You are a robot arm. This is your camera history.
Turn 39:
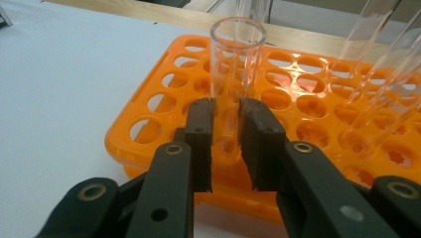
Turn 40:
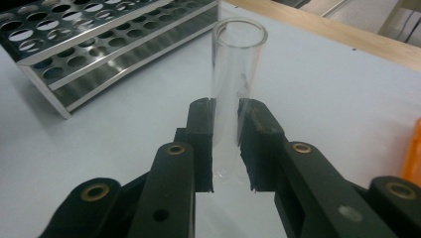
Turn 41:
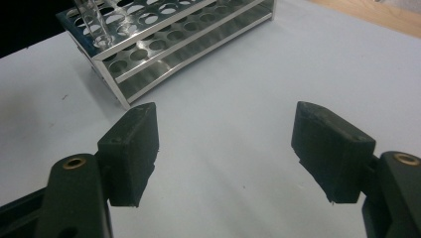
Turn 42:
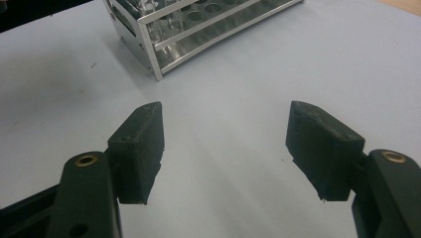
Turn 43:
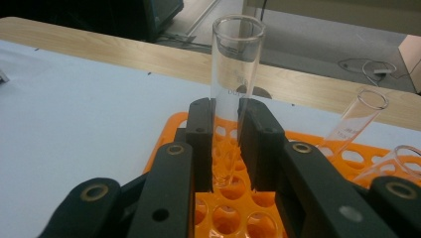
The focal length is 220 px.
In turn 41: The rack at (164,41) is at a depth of 231 mm.
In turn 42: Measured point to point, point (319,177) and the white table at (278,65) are 183 mm apart.
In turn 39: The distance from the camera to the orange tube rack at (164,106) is 135 mm.
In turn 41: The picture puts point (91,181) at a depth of 61 mm.
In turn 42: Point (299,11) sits 298 mm from the camera.
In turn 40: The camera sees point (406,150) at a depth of 192 mm.
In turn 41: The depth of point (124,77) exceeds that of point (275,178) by 32 mm.
